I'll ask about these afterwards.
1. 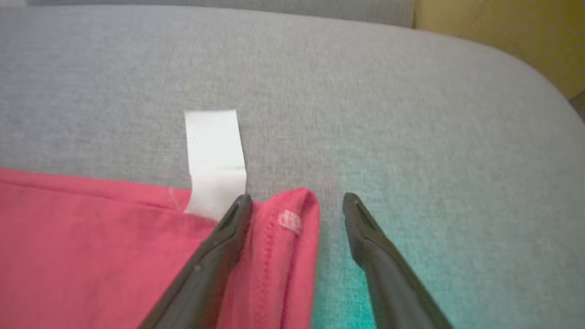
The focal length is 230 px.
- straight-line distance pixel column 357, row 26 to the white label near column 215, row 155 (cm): 16.9
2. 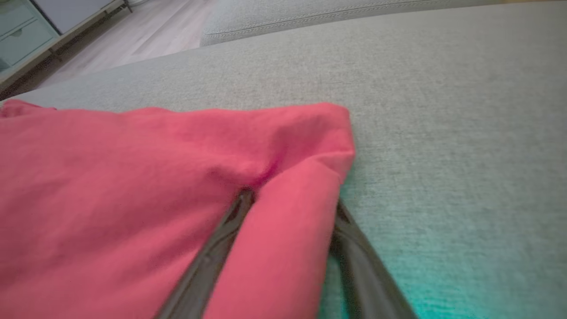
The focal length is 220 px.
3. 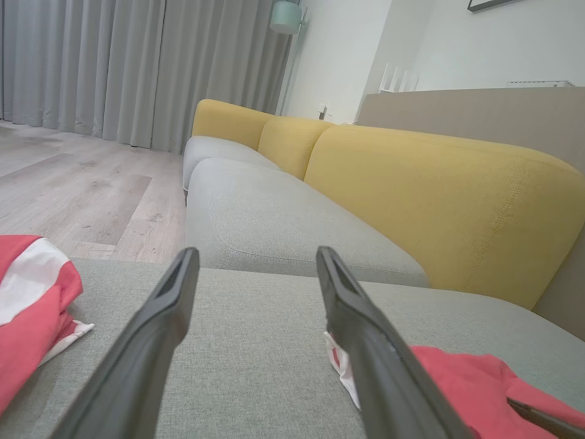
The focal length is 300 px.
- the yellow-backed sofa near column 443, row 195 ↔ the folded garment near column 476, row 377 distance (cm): 63.2
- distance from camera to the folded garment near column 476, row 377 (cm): 28.4
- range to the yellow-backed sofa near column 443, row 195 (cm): 83.6
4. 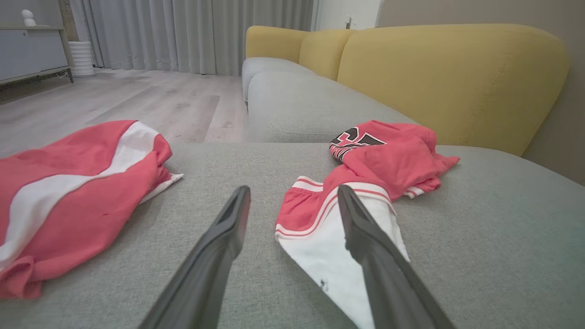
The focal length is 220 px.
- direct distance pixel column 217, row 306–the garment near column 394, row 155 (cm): 26.7
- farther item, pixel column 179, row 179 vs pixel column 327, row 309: pixel column 179, row 179
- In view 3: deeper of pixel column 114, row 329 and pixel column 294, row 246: pixel column 294, row 246
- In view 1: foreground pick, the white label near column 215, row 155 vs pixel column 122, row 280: pixel column 122, row 280
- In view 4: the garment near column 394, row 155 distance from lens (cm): 27.8
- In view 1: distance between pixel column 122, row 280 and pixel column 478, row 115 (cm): 21.9
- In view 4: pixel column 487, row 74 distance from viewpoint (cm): 60.0
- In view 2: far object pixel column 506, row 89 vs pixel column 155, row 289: pixel column 506, row 89
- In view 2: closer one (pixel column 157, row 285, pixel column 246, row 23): pixel column 157, row 285
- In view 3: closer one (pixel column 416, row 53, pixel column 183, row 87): pixel column 416, row 53
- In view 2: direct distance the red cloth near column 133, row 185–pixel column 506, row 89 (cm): 19.5
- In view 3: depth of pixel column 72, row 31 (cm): 271.6
